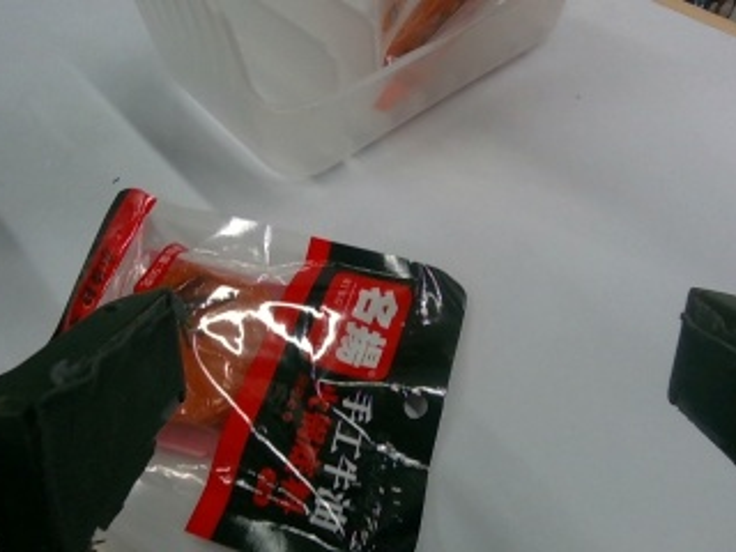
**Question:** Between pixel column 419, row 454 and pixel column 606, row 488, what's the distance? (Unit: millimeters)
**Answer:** 65 millimeters.

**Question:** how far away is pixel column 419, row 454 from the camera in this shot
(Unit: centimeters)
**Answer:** 16.6 centimeters.

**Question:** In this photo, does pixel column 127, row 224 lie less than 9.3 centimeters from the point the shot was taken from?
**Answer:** Nope.

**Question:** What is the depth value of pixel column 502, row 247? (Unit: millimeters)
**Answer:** 224 millimeters.

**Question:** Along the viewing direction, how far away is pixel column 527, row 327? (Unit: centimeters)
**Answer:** 20.1 centimeters.

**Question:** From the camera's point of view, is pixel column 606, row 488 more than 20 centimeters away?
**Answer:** Nope.

